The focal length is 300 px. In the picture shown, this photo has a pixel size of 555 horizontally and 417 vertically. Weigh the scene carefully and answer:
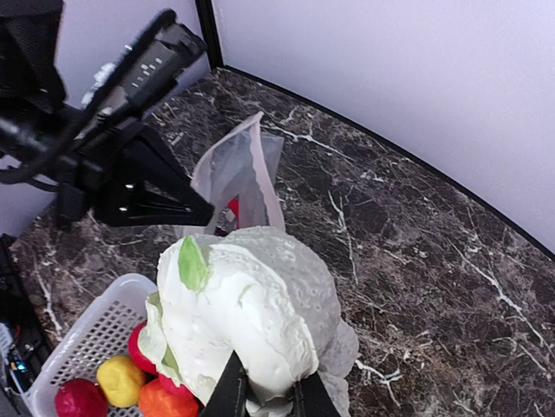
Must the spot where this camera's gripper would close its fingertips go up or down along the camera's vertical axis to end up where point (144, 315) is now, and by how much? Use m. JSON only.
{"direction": "down", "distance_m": 0.096}

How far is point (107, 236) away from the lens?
48.8 cm

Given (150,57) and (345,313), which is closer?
(150,57)

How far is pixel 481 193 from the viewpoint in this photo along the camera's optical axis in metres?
0.489

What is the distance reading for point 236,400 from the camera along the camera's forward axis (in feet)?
0.209

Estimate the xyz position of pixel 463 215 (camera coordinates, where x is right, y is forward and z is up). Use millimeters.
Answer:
(356, 466, -11)

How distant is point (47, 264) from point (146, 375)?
1.059 ft

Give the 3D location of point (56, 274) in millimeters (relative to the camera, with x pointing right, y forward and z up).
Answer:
(-400, 452, -122)

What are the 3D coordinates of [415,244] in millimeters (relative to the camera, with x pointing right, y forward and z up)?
(241, 446, -58)

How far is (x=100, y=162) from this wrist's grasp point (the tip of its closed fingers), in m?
0.136

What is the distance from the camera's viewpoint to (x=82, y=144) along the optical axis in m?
0.149

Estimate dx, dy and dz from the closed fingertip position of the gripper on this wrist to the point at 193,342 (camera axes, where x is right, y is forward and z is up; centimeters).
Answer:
(-2.7, 0.3, 0.4)

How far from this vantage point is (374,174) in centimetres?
52.2

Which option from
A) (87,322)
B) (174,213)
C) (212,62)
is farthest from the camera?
(212,62)

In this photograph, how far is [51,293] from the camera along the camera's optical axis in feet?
1.417

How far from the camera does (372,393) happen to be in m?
0.337

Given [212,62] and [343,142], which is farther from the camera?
[212,62]

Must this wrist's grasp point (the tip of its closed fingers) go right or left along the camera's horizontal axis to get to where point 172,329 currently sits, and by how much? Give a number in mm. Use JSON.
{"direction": "left", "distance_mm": 38}

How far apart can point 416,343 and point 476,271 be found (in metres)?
0.168

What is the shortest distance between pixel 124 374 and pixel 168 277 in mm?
320

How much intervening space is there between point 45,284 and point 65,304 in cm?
7.2

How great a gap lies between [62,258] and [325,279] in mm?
567

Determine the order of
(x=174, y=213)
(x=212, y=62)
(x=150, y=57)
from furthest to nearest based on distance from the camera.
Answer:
(x=212, y=62), (x=174, y=213), (x=150, y=57)

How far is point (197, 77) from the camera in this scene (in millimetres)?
746

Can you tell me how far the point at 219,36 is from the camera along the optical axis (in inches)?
27.31
